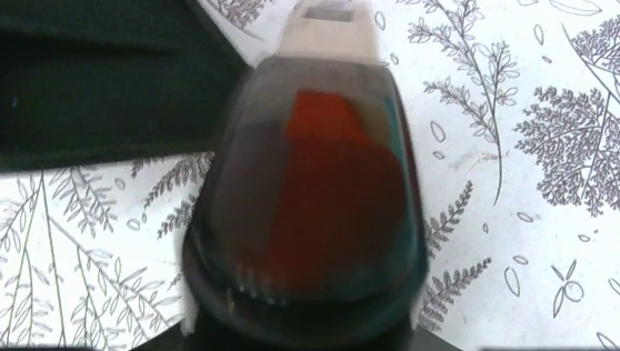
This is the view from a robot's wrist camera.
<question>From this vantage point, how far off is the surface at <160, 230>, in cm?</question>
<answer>17.0</answer>
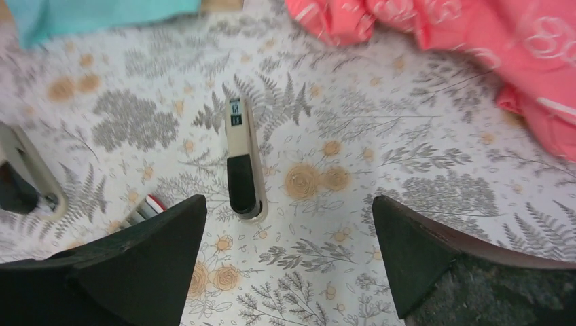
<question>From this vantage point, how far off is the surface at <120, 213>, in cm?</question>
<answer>36.4</answer>
